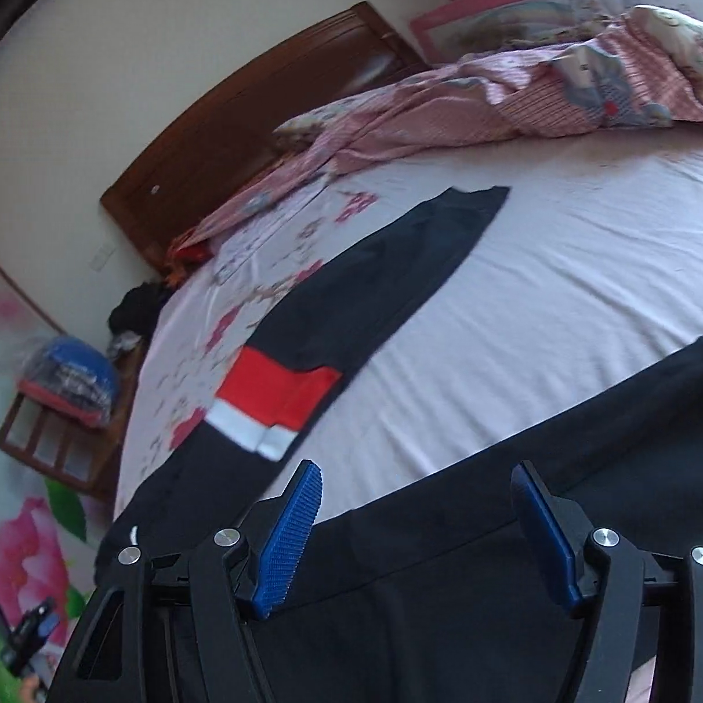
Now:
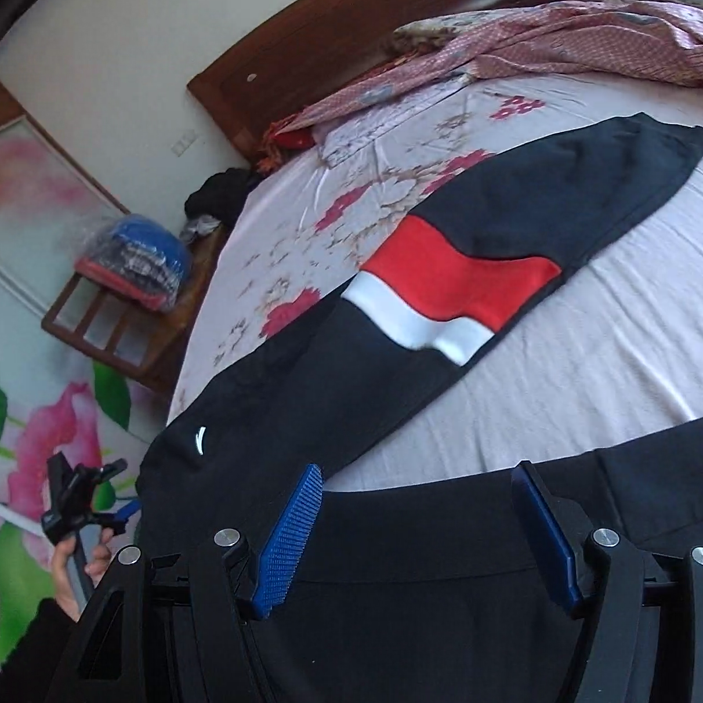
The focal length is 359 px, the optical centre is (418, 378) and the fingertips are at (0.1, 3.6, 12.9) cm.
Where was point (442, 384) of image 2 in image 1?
[267, 476]
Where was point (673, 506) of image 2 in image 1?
[407, 548]
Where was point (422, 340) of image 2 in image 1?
[255, 445]
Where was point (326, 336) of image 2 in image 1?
[195, 451]
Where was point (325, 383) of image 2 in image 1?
[199, 486]
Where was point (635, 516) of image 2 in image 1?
[375, 559]
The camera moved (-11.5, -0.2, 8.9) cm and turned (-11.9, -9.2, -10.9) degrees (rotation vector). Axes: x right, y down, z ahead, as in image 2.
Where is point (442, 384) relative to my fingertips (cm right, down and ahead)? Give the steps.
Match in image 1: (267, 476)
Lens distortion: too large to triangulate
Depth by eye ≈ 25.7 cm
Right of the camera = (x - centre x) * depth / focal length = (442 - 418) * 25.7 / 359 = 1.7 cm
Down from the camera = (y - centre y) * depth / focal length = (384 - 378) * 25.7 / 359 = 0.4 cm
From the fingertips = (right, down, depth) - fingertips = (1.7, 0.4, 25.7) - (0.1, 3.6, 12.9) = (1.6, -3.2, 12.8) cm
Between the fingers? no
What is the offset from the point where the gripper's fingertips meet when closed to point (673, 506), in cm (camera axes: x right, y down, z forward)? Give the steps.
Match in image 1: (407, 548)
Lens distortion: too large to triangulate
Depth by eye ≈ 13.5 cm
Right of the camera ≈ 12.5 cm
Down from the camera ≈ 6.3 cm
From the fingertips = (right, down, depth) - fingertips = (12.5, 6.3, 13.5) - (0.1, 3.6, 12.9) = (12.4, 2.7, 0.6) cm
Between the fingers? no
